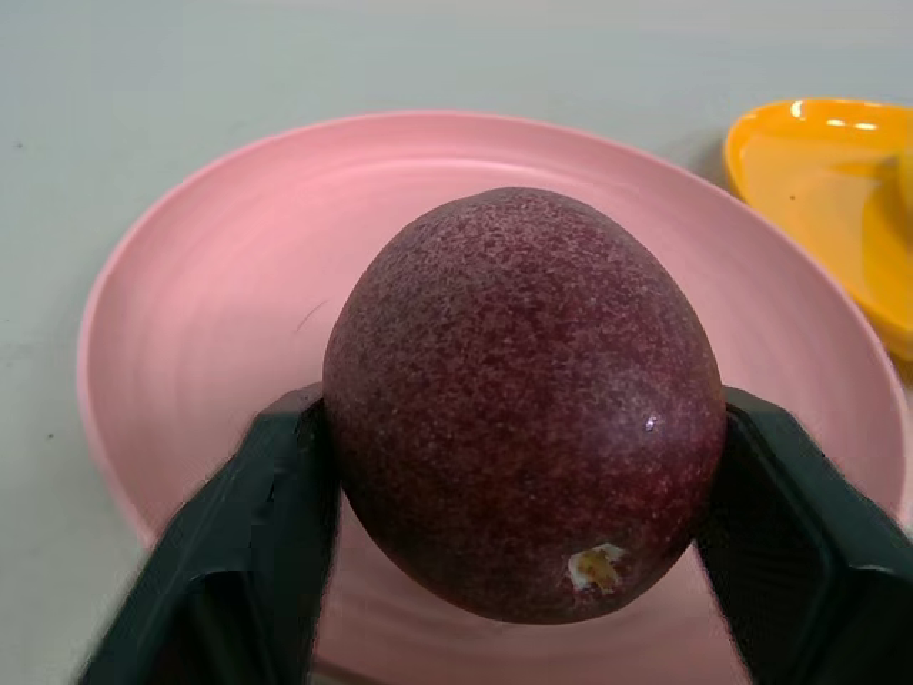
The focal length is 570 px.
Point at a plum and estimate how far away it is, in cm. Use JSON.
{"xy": [524, 388], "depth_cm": 6.8}
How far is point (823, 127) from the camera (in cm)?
28.0
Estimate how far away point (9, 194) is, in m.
0.190
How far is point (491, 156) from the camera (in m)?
0.226
